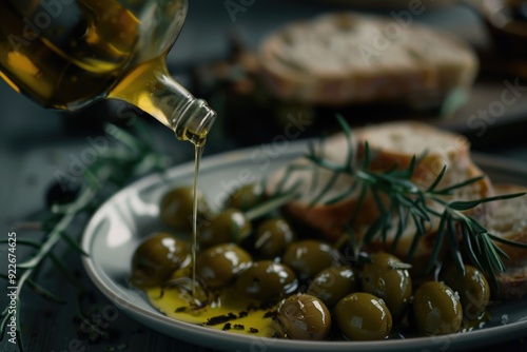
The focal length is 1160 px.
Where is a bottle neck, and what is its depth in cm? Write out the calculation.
Pixel: (166, 100)
Edge pixels: (127, 73), (209, 130)
Span in the image = sqrt((209 - 127)**2 + (130 - 73)**2) = 100 px
Real span ~ 3.8 cm
Depth = focal length * real span / span in the image = 1160 * 3.8 / 100 = 44.1 cm
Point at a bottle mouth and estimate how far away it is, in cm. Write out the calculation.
Pixel: (195, 122)
Edge pixels: (183, 139), (207, 103)
Span in the image = sqrt((207 - 183)**2 + (139 - 103)**2) = 43 px
Real span ~ 1.6 cm
Depth = focal length * real span / span in the image = 1160 * 1.6 / 43 = 43.2 cm
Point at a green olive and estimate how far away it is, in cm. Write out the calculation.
Pixel: (388, 281)
Edge pixels: (372, 254), (405, 312)
Span in the image = sqrt((405 - 372)**2 + (312 - 254)**2) = 67 px
Real span ~ 2.6 cm
Depth = focal length * real span / span in the image = 1160 * 2.6 / 67 = 45.0 cm
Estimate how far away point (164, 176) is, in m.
0.567
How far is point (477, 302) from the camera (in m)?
0.456
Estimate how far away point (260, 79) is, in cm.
72.0
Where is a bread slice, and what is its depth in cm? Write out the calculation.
Pixel: (383, 157)
Edge pixels: (269, 191), (469, 155)
Span in the image = sqrt((469 - 269)**2 + (191 - 155)**2) = 203 px
Real span ~ 9.4 cm
Depth = focal length * real span / span in the image = 1160 * 9.4 / 203 = 53.7 cm
